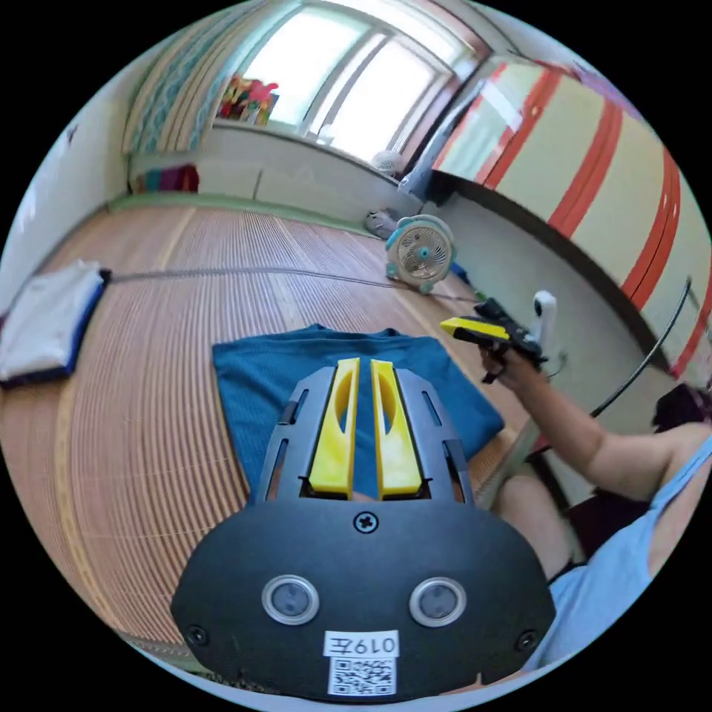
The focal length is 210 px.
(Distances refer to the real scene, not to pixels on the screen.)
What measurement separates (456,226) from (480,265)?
1.438 ft

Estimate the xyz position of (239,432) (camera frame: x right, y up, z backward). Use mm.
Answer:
(-155, -90, -231)

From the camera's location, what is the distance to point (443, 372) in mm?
553

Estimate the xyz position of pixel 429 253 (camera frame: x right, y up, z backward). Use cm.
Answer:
(31.6, 49.8, -85.0)

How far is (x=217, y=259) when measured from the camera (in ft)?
1.584

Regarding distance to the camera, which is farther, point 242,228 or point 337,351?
point 242,228

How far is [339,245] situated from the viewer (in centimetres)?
96.8

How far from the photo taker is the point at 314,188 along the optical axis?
120.8 centimetres

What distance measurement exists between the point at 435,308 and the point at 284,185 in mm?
1351

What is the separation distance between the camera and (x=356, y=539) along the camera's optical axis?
42mm

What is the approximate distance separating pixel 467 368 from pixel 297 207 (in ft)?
5.144

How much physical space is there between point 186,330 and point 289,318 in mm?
220

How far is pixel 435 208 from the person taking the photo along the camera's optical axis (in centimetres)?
162.3

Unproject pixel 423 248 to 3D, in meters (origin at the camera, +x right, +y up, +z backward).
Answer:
(0.289, 0.517, -0.839)

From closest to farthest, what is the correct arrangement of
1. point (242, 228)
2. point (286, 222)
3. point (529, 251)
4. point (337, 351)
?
point (337, 351)
point (242, 228)
point (286, 222)
point (529, 251)

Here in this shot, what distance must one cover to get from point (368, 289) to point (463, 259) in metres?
1.404

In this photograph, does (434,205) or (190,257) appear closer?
(190,257)

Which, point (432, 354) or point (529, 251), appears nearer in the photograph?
point (432, 354)

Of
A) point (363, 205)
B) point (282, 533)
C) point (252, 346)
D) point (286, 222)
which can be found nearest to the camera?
point (282, 533)

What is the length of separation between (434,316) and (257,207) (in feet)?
3.982

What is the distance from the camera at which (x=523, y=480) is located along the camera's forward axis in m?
0.379

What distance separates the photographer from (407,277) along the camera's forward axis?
0.913 metres

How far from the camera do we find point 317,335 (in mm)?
415
